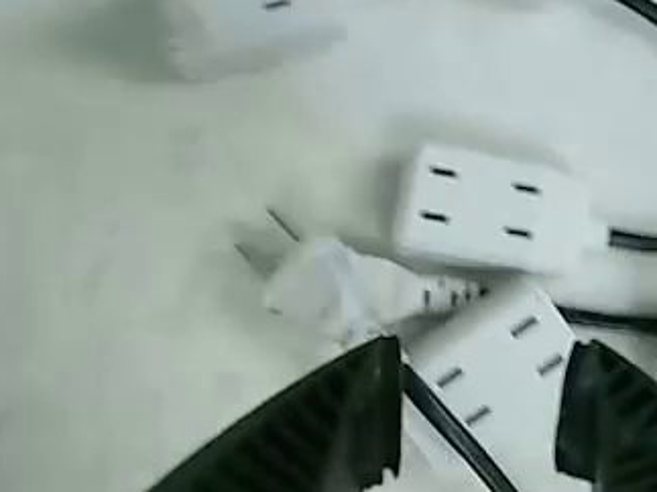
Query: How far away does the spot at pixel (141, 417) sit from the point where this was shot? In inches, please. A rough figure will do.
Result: Around 10 inches.
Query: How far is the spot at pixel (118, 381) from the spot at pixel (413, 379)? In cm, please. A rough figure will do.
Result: I'd say 8 centimeters.
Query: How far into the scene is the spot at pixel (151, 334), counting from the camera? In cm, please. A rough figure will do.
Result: Roughly 25 centimeters from the viewpoint.
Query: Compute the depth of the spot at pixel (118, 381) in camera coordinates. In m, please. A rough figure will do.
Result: Maybe 0.25 meters.
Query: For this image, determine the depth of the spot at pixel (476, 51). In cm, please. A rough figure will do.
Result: The spot at pixel (476, 51) sits about 26 centimeters away.
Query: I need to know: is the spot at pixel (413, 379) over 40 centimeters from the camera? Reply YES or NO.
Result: NO
